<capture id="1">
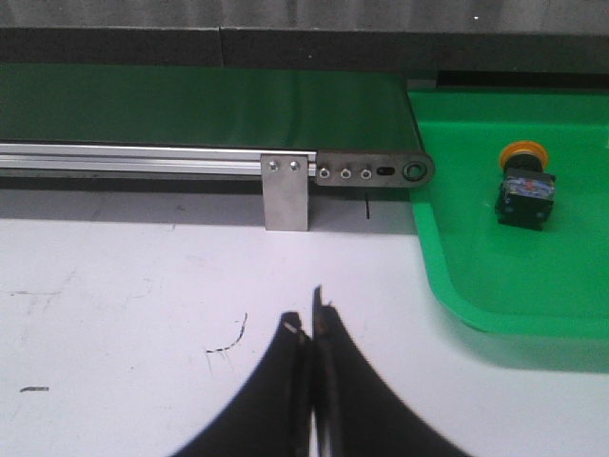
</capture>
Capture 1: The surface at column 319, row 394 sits 9.3 centimetres from the camera.
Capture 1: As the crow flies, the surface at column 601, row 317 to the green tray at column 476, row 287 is 7.5 centimetres.
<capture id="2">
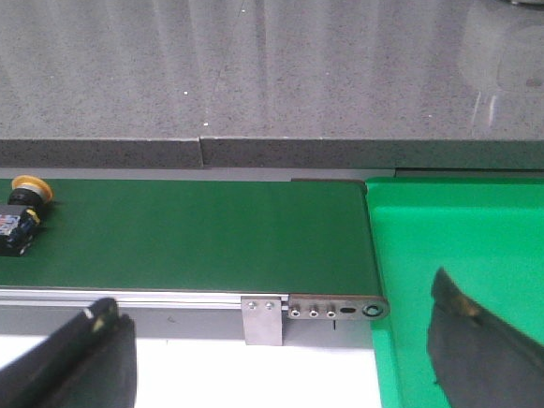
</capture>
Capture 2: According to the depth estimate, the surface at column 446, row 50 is 68.3 centimetres from the camera.
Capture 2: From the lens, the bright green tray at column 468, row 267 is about 48.4 centimetres away.
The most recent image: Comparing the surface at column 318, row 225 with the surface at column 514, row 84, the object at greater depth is the surface at column 514, row 84.
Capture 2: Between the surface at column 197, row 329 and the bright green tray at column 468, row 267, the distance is 28.4 centimetres.
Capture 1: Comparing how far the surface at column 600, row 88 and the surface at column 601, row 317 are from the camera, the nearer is the surface at column 601, row 317.
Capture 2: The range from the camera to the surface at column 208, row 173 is 53.9 centimetres.
